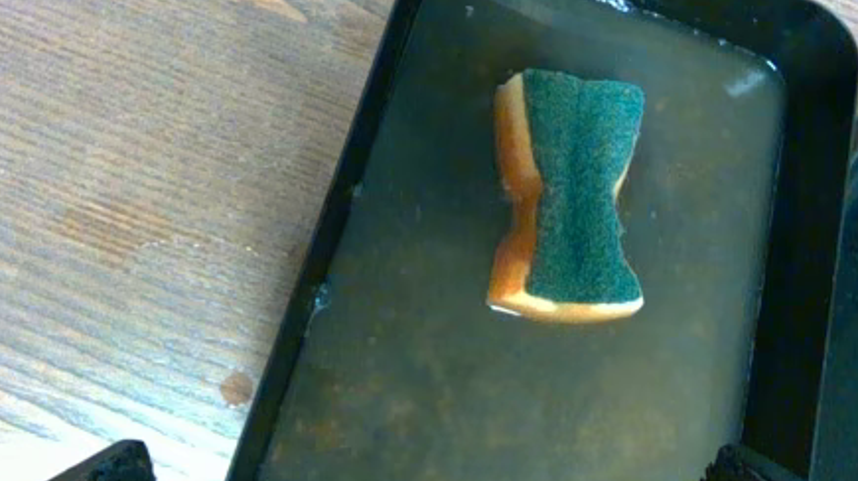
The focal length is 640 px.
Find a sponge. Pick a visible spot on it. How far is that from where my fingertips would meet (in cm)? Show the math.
Where the fingertips would meet: at (426, 479), depth ≈ 9.5 cm
Sponge: at (569, 119), depth ≈ 24.0 cm
Ahead = object depth − fingertip depth = 24.0 − 9.5 = 14.5 cm
Right of the fingertips ≈ 5.2 cm
Down from the fingertips ≈ -8.4 cm
Distance = √(ahead² + right² + down²) = √(14.5² + 5.2² + (-8.4)²) = 17.5 cm
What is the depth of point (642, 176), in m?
0.272
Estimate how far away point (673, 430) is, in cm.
25.2
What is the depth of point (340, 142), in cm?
25.3
